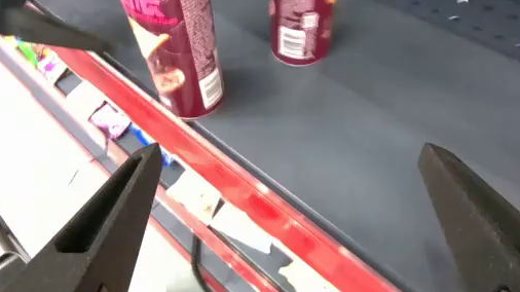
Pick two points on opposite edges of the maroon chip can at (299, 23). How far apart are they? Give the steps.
Physical size ~ 5.9 cm
Edge pixels: (271, 23), (332, 23)
Apparent size = 332 - 271 = 61 px
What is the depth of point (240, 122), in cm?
32.6
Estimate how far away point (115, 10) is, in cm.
43.6
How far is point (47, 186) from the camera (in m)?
1.37
